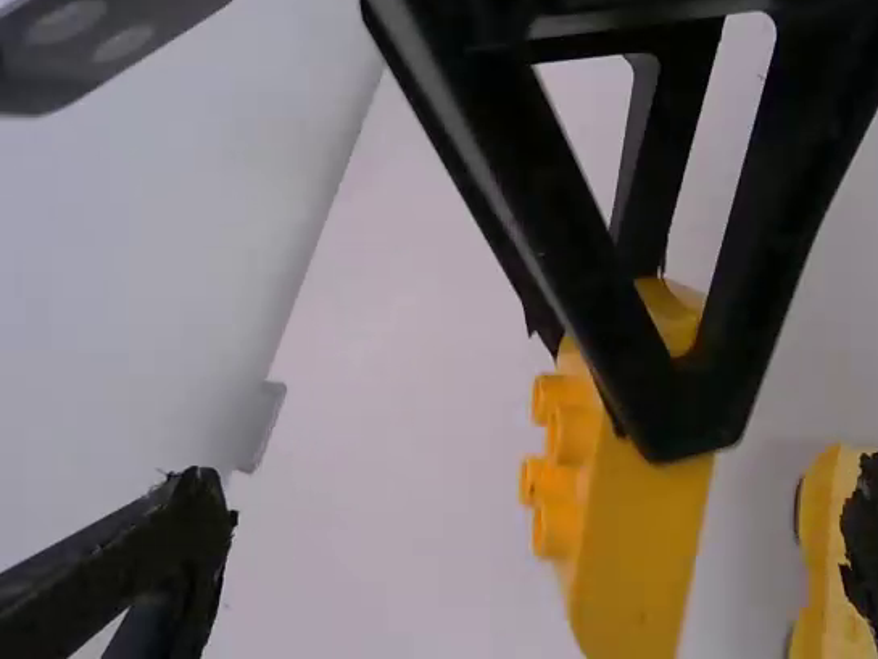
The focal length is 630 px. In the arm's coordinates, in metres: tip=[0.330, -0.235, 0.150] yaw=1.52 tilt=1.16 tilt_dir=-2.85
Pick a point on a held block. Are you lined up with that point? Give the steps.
Held block: pixel (645, 547)
Spot straight below the gripper: (564, 516)
Offset right in the picture ≈ 0.010 m
Offset up in the picture ≈ -0.004 m
Picture right, in the arm's axes = (cos(yaw), sin(yaw)) = (cos(1.52), sin(1.52)) = (0.051, 0.999)
Picture up, in the arm's axes = (-sin(yaw), cos(yaw)) = (-0.999, 0.051)
Move = offset right × picture right + offset up × picture up = 0.010 × (0.051, 0.999) + (-0.004) × (-0.999, 0.051) = (0.005, 0.010) m
Target = tip + move = (0.330, -0.235) + (0.005, 0.010) = (0.335, -0.225) m
Length of the move = √(0.005² + 0.010²) = 0.011 m
Lined up (within 0.02 m)? 0.011 < 0.02, so yes
